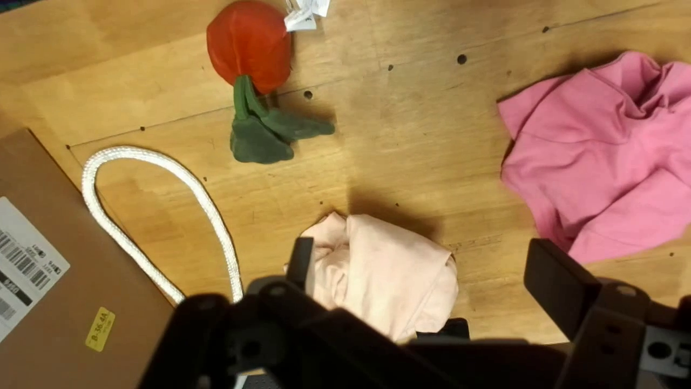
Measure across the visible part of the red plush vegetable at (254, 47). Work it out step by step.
True size ≈ 7.1 cm
Edges: (207, 47), (290, 47)
Apparent size = 290 - 207 = 83 px
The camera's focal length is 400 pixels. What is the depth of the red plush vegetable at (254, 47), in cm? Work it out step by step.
Distance = focal length × true size / apparent size = 400 × 7.1 / 83 = 34.2 cm
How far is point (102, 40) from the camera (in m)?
0.403
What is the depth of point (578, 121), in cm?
38.0
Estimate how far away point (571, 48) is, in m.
0.377
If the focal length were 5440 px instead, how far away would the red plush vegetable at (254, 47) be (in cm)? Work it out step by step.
Distance = focal length × true size / apparent size = 5440 × 7.1 / 83 = 465.3 cm
